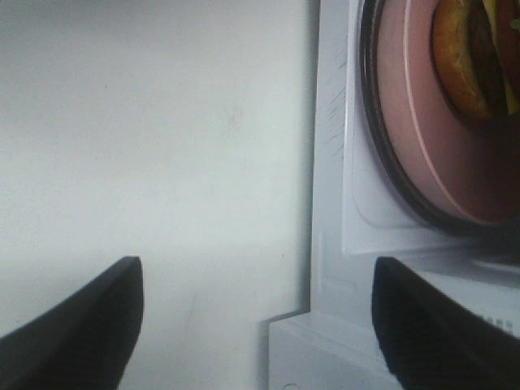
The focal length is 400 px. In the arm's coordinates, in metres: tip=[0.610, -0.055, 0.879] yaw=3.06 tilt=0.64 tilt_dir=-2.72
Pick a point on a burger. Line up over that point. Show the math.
Burger: pixel (475, 57)
Spot straight below the gripper: (128, 221)
Gap right in the image ≈ 0.202 m
Gap up in the image ≈ 0.101 m
Image right, in the arm's axes = (cos(yaw), sin(yaw)) = (cos(3.06), sin(3.06)) = (-0.997, 0.082)
Image up, in the arm's axes = (-sin(yaw), cos(yaw)) = (-0.082, -0.997)
Move = gap right * image right + gap up * image up = 0.202 * (-0.997, 0.082) + 0.101 * (-0.082, -0.997) = (-0.210, -0.084) m
Goal = tip + move = (0.610, -0.055) + (-0.210, -0.084) = (0.400, -0.139) m
Distance to move = sqrt((-0.210)^2 + (-0.084)^2) = 0.226 m
Lined up to begin with (within 0.02 m)? 0.226 >= 0.02, so no
